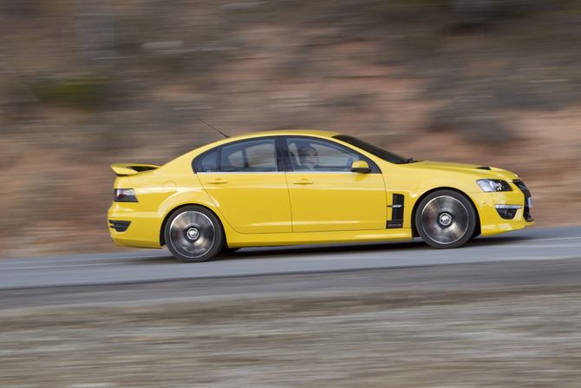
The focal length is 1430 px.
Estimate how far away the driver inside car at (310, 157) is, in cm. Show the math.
Edges: (309, 145), (309, 169)
True span ≈ 28.1 cm
Span in the image = 169 - 145 = 24 px
Distance = focal length × true span / span in the image = 1430 × 28.1 / 24 = 1674.3 cm
